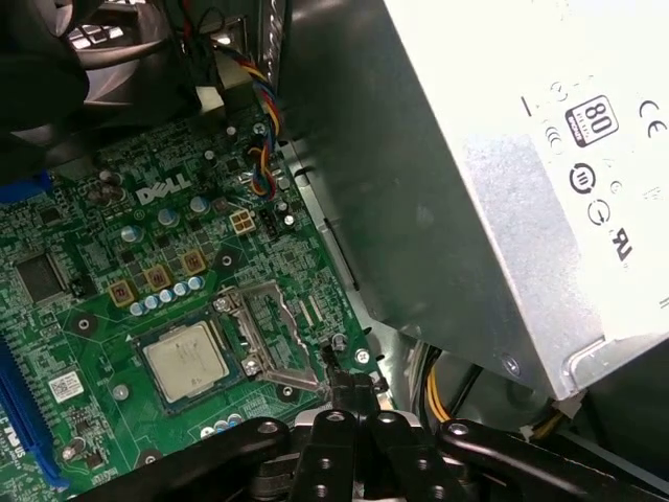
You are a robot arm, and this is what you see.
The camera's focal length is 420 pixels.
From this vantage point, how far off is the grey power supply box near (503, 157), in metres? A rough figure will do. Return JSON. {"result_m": 0.09}
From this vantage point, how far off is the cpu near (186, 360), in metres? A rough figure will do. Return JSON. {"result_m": 0.20}
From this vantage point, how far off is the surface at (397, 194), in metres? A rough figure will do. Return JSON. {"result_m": 0.12}
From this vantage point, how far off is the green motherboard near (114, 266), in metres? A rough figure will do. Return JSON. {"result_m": 0.20}
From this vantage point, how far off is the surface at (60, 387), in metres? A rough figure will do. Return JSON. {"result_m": 0.20}
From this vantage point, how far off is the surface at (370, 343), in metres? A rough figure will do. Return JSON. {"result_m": 0.24}
